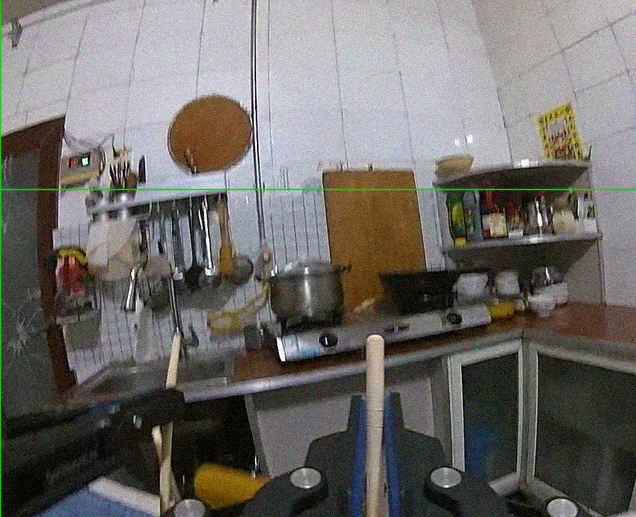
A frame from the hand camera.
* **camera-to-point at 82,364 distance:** 1.34m.
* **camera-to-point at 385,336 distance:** 1.08m.
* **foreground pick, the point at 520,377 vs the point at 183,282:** The point at 520,377.
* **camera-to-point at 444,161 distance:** 1.63m.
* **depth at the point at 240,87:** 1.56m.
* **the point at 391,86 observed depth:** 1.72m.
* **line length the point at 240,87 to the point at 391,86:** 0.72m.
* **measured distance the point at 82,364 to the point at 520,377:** 1.72m.
